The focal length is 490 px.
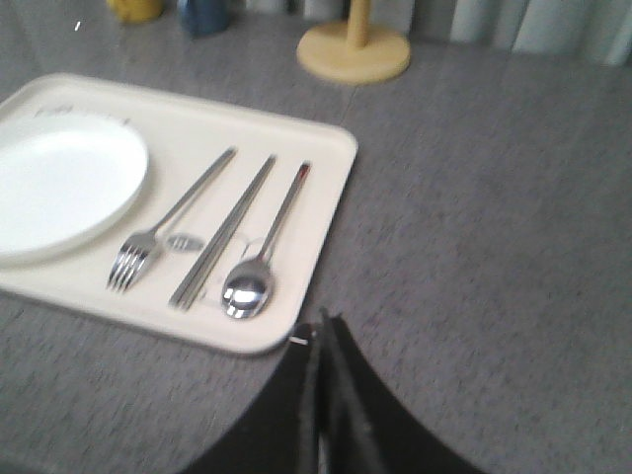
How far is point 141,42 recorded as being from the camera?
65.8 centimetres

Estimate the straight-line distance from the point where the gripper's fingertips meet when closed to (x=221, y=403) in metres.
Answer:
0.221

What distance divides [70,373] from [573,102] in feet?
1.967

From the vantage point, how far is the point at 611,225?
442 mm

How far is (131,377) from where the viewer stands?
1.061 ft

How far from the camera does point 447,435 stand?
0.303 meters

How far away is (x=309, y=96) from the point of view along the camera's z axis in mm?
584

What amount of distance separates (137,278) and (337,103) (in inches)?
12.50

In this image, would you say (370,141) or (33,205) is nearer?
(33,205)

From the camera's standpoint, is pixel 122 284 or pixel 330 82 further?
pixel 330 82

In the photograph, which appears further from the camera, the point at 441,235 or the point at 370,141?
the point at 370,141

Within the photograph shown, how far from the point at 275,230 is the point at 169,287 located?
99 mm

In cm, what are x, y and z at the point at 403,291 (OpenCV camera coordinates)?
(7.1, 5.2, 38.1)

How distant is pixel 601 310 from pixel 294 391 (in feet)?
1.215

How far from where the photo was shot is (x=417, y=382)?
327 mm

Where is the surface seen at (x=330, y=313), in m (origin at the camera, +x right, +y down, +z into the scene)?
(0.013, 0.066, 0.363)

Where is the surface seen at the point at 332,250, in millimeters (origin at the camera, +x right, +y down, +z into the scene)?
(16, 21, 409)

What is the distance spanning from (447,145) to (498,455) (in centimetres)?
32.1

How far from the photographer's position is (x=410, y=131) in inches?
21.24

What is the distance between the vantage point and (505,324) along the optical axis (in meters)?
0.362

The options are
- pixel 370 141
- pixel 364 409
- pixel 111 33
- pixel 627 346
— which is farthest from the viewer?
pixel 111 33

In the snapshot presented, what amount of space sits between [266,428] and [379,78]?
589 millimetres

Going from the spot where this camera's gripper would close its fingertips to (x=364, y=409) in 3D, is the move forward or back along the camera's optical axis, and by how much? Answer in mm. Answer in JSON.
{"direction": "back", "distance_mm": 41}

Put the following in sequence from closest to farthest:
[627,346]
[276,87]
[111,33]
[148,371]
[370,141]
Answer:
1. [148,371]
2. [627,346]
3. [370,141]
4. [276,87]
5. [111,33]

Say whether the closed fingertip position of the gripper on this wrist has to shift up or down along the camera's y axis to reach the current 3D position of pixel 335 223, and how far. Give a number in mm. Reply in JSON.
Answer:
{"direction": "up", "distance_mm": 34}

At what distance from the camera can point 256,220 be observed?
427mm

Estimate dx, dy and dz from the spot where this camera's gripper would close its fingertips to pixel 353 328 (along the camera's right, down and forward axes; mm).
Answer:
(26, 43, 238)
